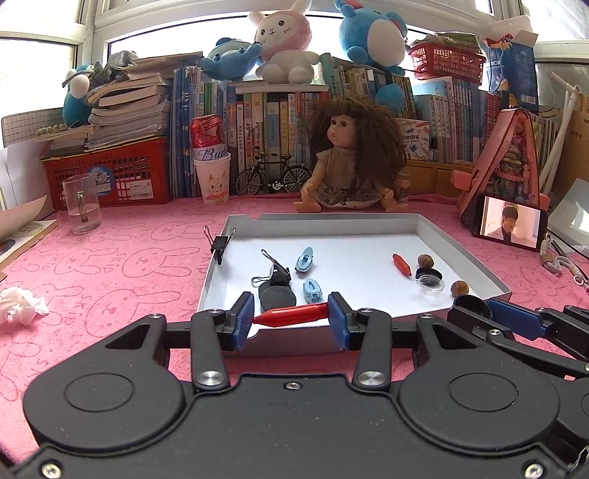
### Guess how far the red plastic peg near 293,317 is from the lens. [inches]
The camera is 5.7 in from the red plastic peg near 293,317.

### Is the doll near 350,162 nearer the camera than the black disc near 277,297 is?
no

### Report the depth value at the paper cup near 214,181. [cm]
52.6 cm or so.

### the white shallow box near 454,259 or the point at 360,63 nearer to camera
That would be the white shallow box near 454,259.

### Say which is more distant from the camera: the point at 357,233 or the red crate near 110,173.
The more distant is the red crate near 110,173.

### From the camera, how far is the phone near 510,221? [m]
Maybe 0.389 m.

